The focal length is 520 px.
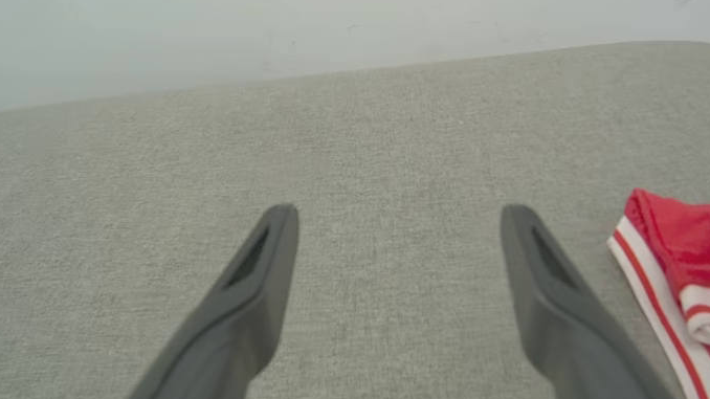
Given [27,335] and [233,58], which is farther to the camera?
[233,58]

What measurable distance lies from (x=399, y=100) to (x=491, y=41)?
0.864ft

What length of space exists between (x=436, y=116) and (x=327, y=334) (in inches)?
7.34

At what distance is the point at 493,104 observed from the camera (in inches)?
13.99

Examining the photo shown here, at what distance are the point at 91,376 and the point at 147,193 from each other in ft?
0.42

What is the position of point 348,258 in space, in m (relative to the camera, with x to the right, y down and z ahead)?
(-0.003, 0.029, 0.257)

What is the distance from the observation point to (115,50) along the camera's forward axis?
2.027ft

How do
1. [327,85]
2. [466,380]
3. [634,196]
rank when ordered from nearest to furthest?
1. [466,380]
2. [634,196]
3. [327,85]

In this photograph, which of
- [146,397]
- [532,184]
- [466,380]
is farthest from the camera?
[532,184]

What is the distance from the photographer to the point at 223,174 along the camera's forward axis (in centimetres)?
32.9

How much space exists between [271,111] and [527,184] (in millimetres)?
205

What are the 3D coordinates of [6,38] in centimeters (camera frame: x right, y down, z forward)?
(-40.8, -19.0, 61.7)

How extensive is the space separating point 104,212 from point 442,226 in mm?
202

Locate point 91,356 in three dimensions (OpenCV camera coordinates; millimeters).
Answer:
(-116, 69, 234)

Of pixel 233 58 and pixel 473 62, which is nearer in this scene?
pixel 473 62

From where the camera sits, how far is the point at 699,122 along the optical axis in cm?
31.1

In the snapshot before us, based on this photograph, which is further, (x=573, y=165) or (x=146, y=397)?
(x=573, y=165)

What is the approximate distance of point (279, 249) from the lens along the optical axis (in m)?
0.09

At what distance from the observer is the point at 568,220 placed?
25.7cm

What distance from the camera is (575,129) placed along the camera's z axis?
318 millimetres

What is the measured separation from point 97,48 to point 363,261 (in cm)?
52.0

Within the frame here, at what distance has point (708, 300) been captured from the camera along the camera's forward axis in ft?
0.62

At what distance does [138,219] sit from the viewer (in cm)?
30.4
